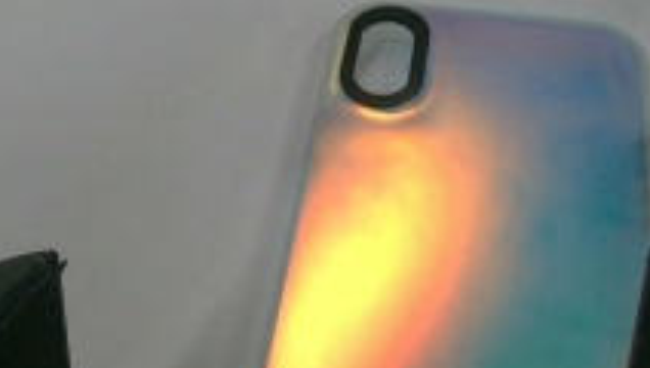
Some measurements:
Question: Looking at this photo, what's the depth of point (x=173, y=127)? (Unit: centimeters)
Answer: 16.3 cm from the camera.

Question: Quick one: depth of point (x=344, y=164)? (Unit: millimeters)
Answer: I'd say 157 mm.

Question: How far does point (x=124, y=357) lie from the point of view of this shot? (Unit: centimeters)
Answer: I'd estimate 13.1 cm.

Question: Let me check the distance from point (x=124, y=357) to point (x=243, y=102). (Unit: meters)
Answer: 0.069 m or so.

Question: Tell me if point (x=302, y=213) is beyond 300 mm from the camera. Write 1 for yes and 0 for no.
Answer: 0

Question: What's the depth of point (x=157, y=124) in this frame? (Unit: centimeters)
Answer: Somewhere near 16.3 cm.

